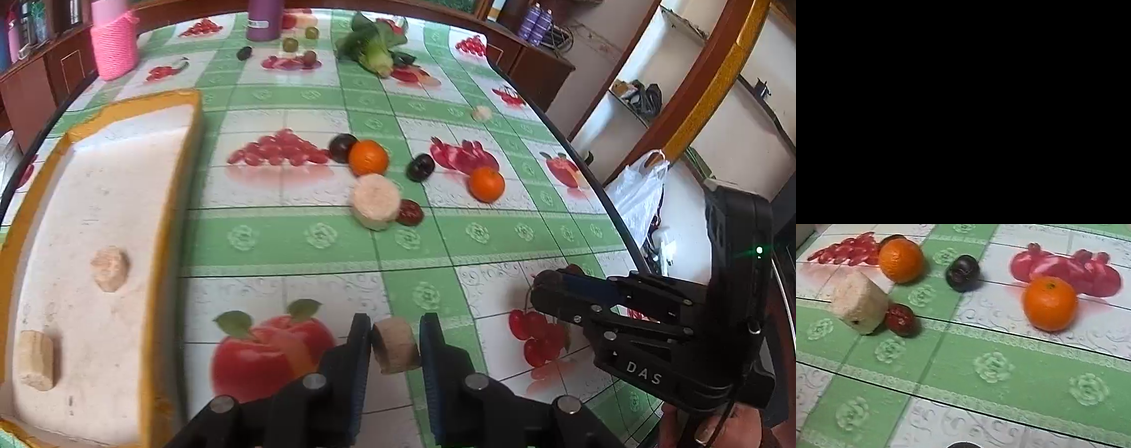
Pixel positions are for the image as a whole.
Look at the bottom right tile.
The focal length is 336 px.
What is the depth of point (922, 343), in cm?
21.4
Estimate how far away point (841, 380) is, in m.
0.204
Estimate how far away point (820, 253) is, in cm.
30.1
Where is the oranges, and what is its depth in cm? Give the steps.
Position in the image: (1050, 302)
Opposite edges: (1021, 297), (1077, 311)
Size in the image = sqrt((1077 - 1021)^2 + (311 - 297)^2) = 58 px
Physical size ≈ 3.5 cm
Distance = focal length * physical size / size in the image = 336 * 3.5 / 58 = 20.3 cm
